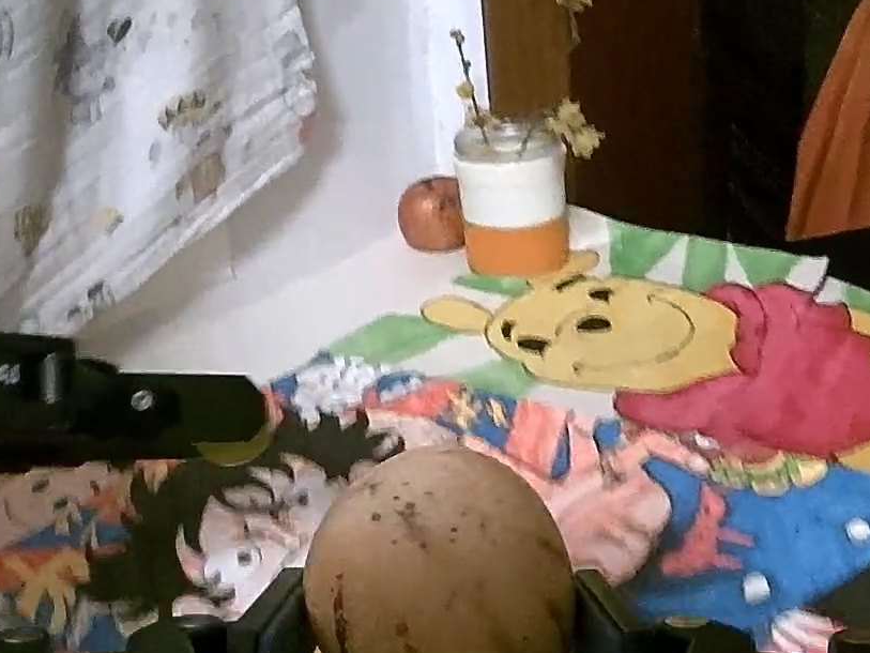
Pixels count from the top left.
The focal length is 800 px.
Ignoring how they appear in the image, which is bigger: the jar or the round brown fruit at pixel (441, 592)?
the jar
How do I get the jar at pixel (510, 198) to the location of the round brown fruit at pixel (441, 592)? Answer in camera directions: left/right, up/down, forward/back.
left: 4.9 cm, then down: 16.7 cm, then back: 43.6 cm
